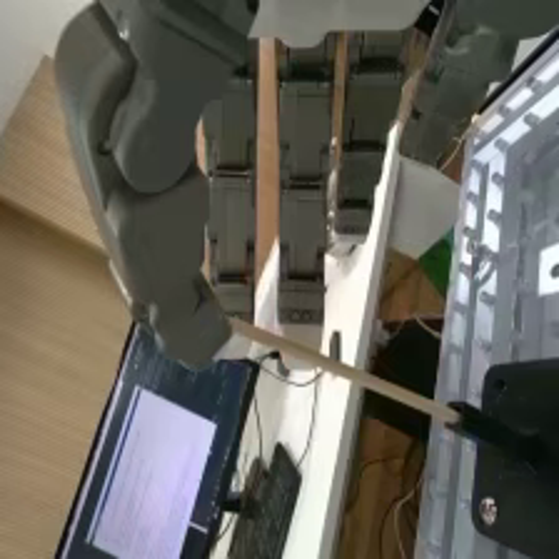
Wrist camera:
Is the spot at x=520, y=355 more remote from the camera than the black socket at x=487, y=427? Yes
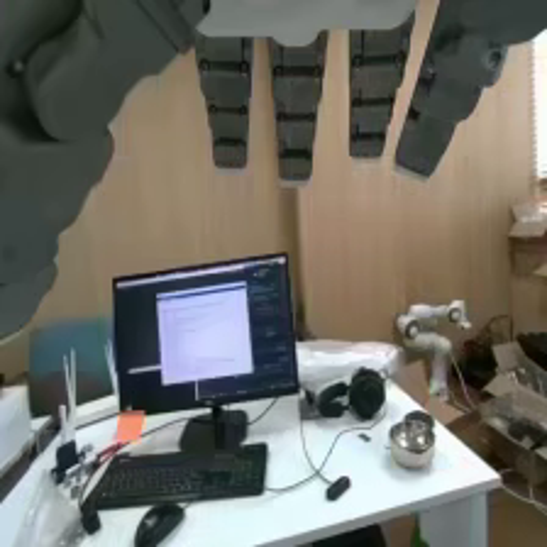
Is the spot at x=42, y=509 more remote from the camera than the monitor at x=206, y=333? No
